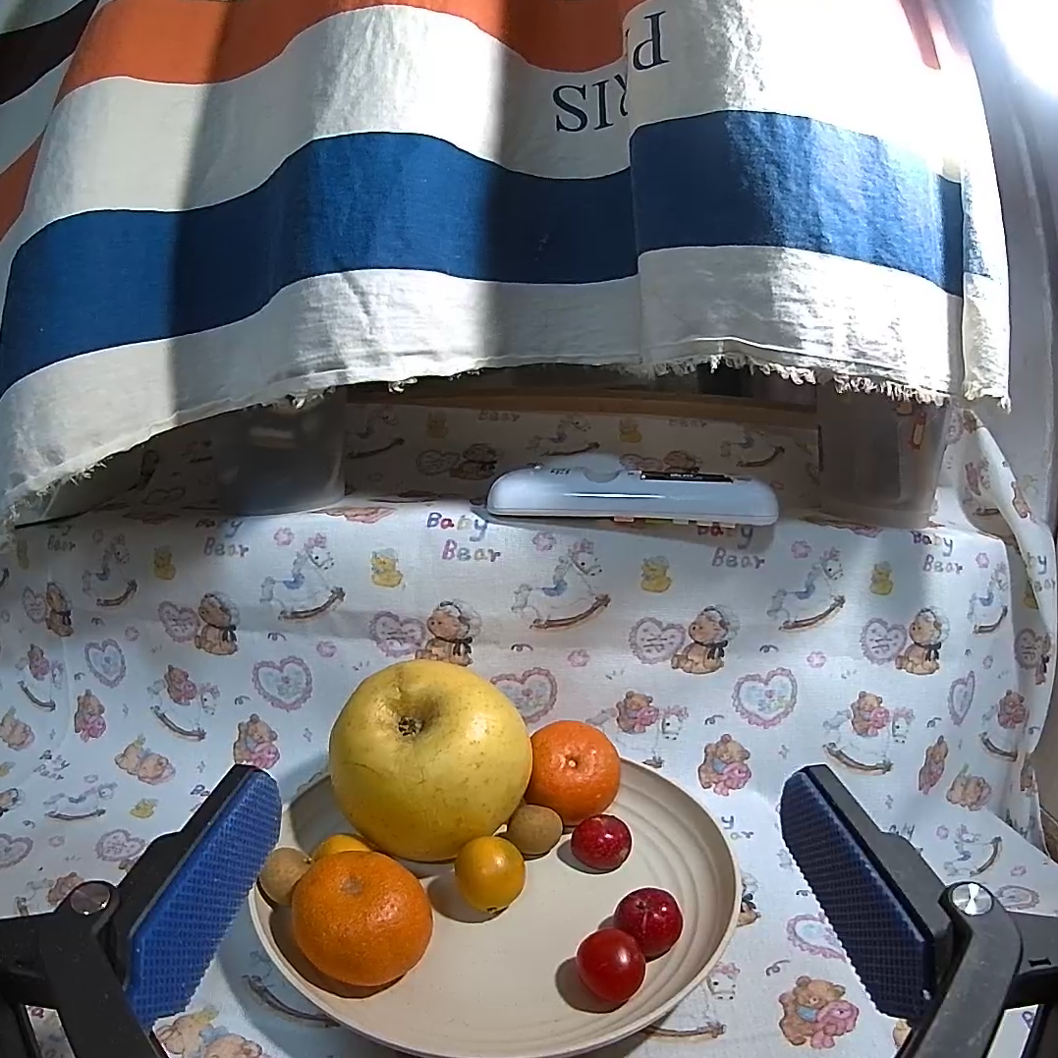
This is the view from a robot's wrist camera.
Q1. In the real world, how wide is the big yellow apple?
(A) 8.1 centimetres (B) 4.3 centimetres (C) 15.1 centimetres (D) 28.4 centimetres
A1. (A)

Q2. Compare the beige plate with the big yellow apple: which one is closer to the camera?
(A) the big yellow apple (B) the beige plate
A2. (B)

